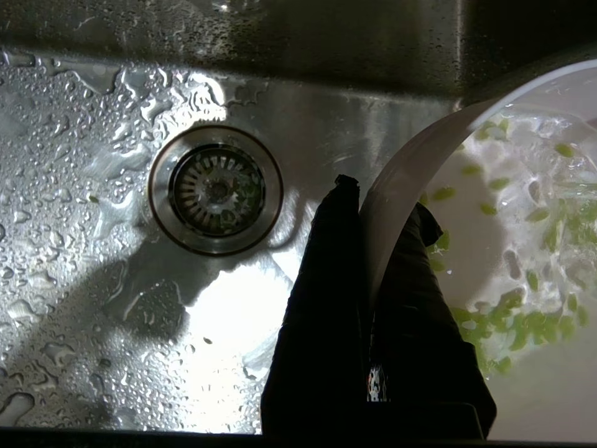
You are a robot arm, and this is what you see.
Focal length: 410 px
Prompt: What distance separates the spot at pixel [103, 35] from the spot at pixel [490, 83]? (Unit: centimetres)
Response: 31.6 cm.

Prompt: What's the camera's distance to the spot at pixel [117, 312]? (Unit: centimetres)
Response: 36.8 cm.

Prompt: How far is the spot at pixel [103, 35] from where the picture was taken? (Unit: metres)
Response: 0.309 m.

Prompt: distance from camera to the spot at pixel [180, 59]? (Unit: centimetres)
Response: 34.1 cm.

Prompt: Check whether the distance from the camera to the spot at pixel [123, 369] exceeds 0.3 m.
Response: Yes.

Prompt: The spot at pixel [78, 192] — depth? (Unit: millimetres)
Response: 348 mm.

